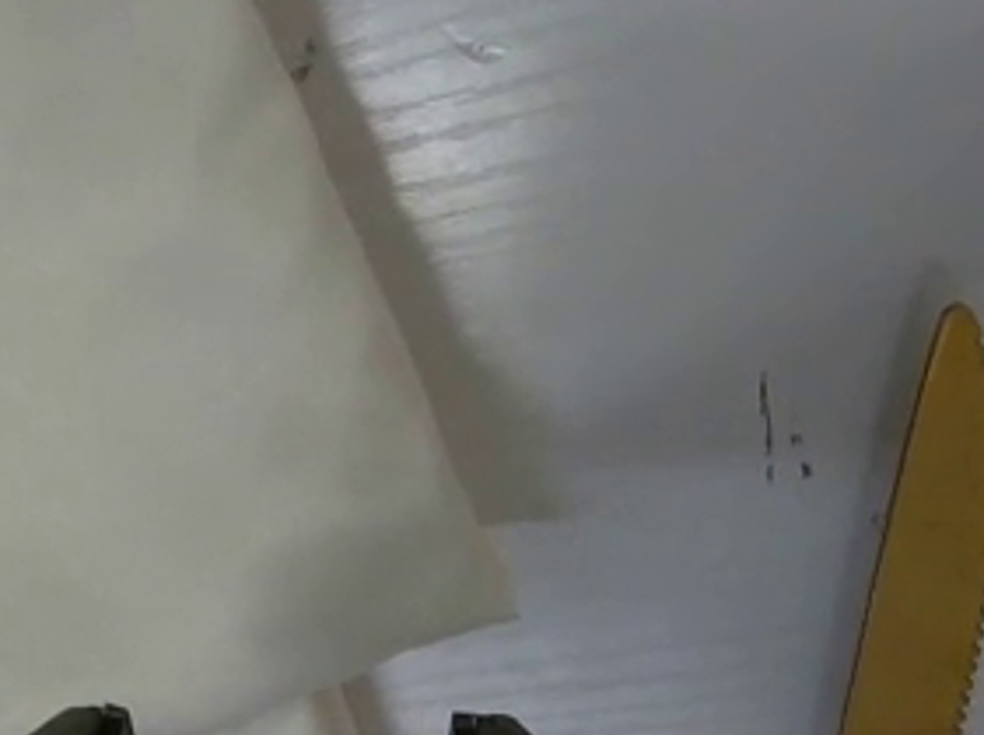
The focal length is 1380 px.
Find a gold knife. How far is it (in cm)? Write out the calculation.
Pixel: (943, 523)
Edges: (861, 628), (977, 654)
Span in the image = sqrt((977 - 861)^2 + (654 - 628)^2) = 119 px
True span: about 1.4 cm
Distance from the camera = focal length * true span / span in the image = 1380 * 1.4 / 119 = 16.2 cm
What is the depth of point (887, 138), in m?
0.150
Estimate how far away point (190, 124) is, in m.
0.172
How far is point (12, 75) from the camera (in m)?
0.176
